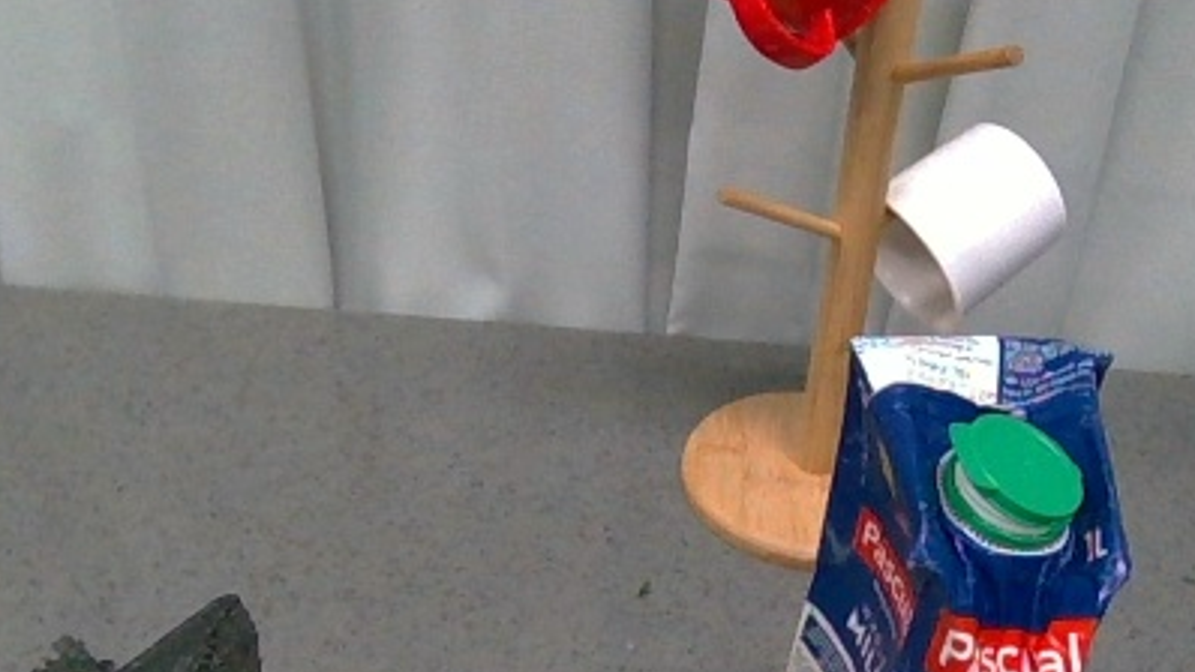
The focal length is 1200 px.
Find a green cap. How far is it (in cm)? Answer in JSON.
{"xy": [1010, 481], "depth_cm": 27.2}
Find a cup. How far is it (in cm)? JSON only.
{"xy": [977, 211], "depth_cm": 50.6}
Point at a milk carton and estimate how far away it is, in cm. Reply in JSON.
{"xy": [971, 571], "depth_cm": 27.1}
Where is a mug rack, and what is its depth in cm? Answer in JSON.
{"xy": [755, 466], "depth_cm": 58.9}
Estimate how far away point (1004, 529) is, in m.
0.272
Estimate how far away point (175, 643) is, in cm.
8.9
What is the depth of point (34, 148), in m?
0.674
